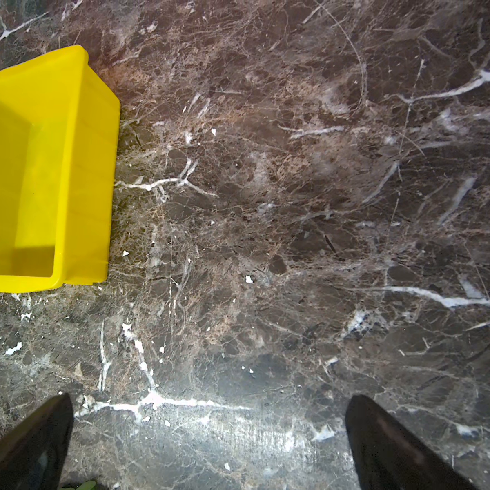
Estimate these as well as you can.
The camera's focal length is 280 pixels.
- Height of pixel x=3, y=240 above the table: 2.7 cm
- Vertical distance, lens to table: 26.2 cm
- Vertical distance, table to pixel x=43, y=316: 0.0 cm
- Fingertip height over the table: 16.7 cm
